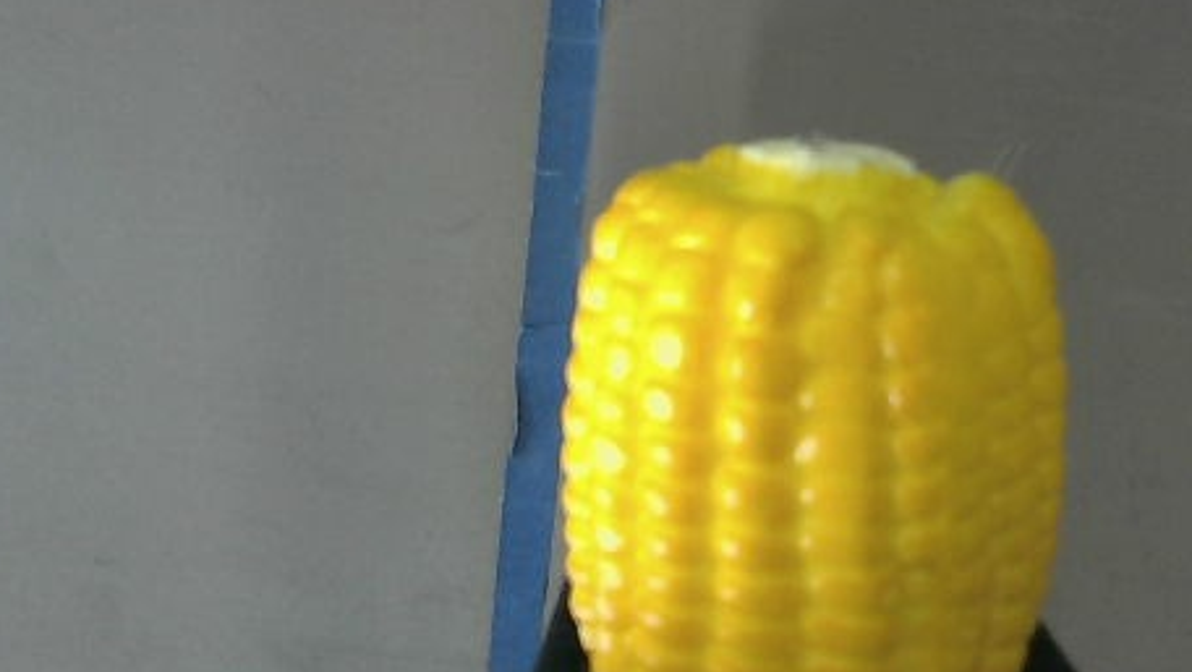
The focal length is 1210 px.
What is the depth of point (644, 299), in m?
0.12
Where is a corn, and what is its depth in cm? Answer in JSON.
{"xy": [816, 403], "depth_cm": 10.8}
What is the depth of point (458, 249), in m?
0.23
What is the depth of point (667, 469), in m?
0.11
